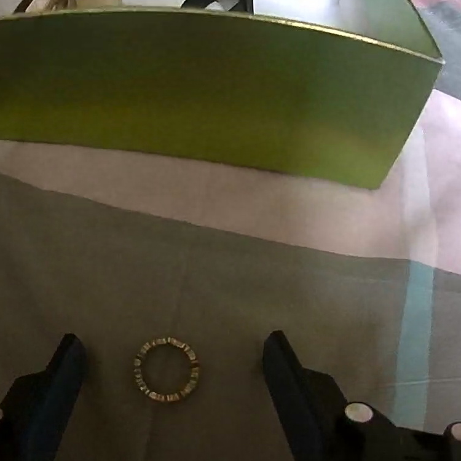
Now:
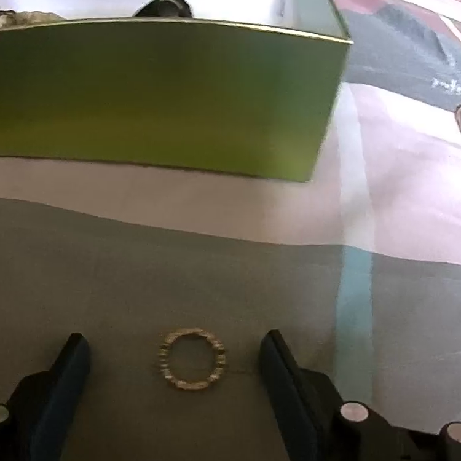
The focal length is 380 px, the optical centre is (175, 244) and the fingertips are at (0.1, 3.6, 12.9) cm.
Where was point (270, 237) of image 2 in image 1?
[340, 248]
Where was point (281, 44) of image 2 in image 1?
[366, 54]
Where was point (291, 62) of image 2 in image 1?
[375, 74]
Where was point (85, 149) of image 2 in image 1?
[153, 144]
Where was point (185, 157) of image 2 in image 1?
[256, 157]
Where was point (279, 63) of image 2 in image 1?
[361, 72]
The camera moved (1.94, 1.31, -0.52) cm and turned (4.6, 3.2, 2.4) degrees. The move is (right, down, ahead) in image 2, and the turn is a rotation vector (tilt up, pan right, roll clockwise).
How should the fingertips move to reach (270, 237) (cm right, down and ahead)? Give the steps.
Same point in image 1: (340, 248)
Lens distortion: too large to triangulate
Estimated depth ~ 14.8 cm
Right of the camera = (x - centre x) * depth / focal length = (270 - 175) * 14.8 / 380 = 3.7 cm
Down from the camera = (y - centre y) * depth / focal length = (237 - 244) * 14.8 / 380 = -0.3 cm
Offset = (right, down, depth) - fingertips = (3.7, -0.3, 14.8) - (0.1, 3.6, 12.9) = (3.6, -3.9, 1.9) cm
Between the fingers? no
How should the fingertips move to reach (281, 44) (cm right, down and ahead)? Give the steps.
Same point in image 1: (366, 54)
Lens distortion: too large to triangulate
Estimated depth ~ 11.0 cm
Right of the camera ~ 3.5 cm
Down from the camera ~ -6.6 cm
Offset = (right, down, depth) - fingertips = (3.5, -6.6, 11.0) - (0.1, 3.6, 12.9) = (3.4, -10.2, -1.9) cm
Between the fingers? no
